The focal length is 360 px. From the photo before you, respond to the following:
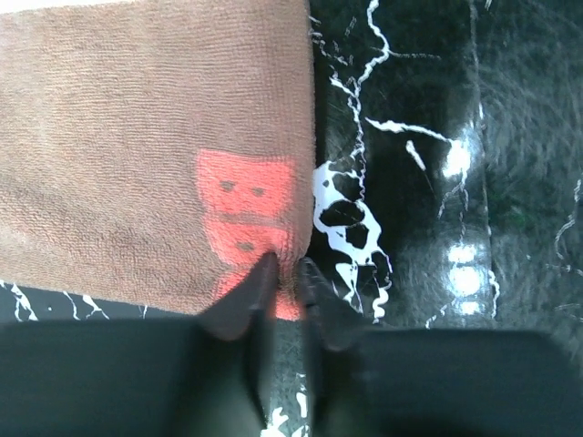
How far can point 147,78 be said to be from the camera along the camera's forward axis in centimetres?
14.1

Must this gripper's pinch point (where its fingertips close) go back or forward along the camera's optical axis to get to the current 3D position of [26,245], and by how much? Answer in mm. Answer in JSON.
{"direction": "forward", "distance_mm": 22}

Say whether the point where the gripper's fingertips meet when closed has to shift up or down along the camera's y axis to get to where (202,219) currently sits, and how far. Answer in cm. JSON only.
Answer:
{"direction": "up", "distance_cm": 2.0}

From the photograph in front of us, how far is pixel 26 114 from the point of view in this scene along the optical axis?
158mm

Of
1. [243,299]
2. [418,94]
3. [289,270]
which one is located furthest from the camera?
[289,270]

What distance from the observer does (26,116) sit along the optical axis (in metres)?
0.16

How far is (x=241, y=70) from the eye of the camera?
0.13 metres

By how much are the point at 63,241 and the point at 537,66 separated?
20.2 centimetres

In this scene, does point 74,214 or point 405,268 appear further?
point 74,214

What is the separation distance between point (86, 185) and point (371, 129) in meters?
0.13

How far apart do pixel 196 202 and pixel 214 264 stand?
28 mm

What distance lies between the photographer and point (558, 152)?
0.11m

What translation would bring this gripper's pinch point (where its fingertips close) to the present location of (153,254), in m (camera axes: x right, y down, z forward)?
(-0.061, -0.005, 0.011)

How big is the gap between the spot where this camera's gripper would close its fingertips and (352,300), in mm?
31

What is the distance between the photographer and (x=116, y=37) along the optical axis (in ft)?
0.46

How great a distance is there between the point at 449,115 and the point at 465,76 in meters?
0.01

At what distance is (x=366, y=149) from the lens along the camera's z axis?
13.2 cm

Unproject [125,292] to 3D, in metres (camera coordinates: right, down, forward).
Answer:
(-0.080, 0.034, 0.168)

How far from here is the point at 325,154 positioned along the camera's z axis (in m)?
0.14

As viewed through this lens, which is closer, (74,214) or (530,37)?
(530,37)

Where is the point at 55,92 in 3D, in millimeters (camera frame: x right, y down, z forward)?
(-103, -56, 152)

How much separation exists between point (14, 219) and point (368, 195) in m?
0.17

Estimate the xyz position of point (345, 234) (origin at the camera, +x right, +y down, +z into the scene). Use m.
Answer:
(0.021, 0.005, 0.143)

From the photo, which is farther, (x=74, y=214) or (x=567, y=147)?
(x=74, y=214)

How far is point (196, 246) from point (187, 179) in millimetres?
29

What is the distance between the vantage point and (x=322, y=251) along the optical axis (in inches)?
5.85

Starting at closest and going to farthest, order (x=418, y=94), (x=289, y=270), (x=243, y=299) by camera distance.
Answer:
(x=243, y=299), (x=418, y=94), (x=289, y=270)
